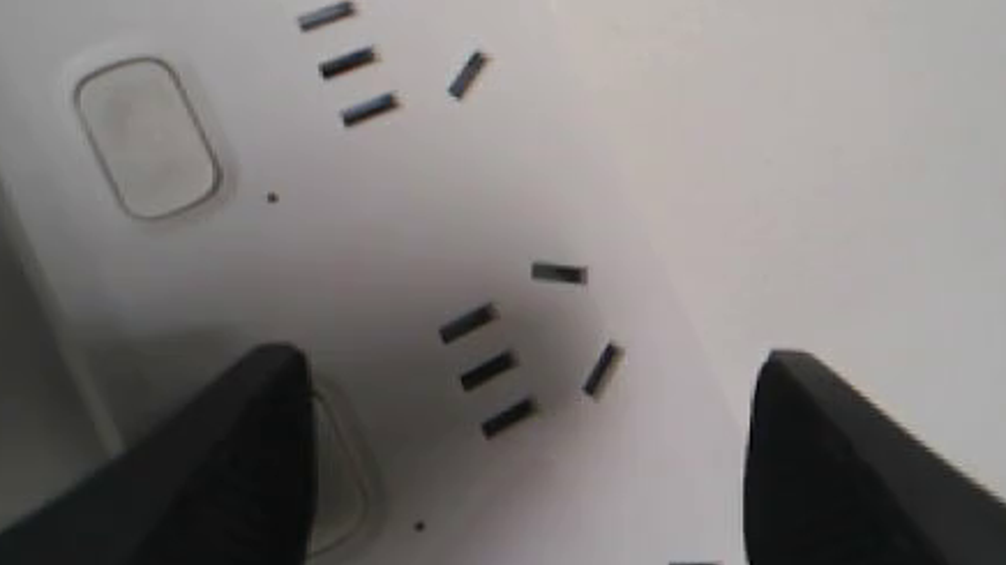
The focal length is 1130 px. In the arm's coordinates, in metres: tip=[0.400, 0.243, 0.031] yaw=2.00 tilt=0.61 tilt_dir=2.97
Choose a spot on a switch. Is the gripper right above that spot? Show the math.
Switch: pixel (338, 473)
Going straight down, the gripper lands at: (470, 466)
Offset right in the image ~ -0.016 m
Offset up in the image ~ -0.001 m
Image right, in the arm's axes = (cos(yaw), sin(yaw)) = (cos(2.00), sin(2.00)) = (-0.416, 0.909)
Image up, in the arm's axes = (-sin(yaw), cos(yaw)) = (-0.909, -0.416)
Move = offset right * image right + offset up * image up = -0.016 * (-0.416, 0.909) + (-0.001) * (-0.909, -0.416) = (0.008, -0.014) m
New position = tip + move = (0.400, 0.243) + (0.008, -0.014) = (0.408, 0.229) m
Distance to move = sqrt(0.008**2 + (-0.014)**2) = 0.016 m
Lined up (within 0.02 m)? 0.016 < 0.02, so yes
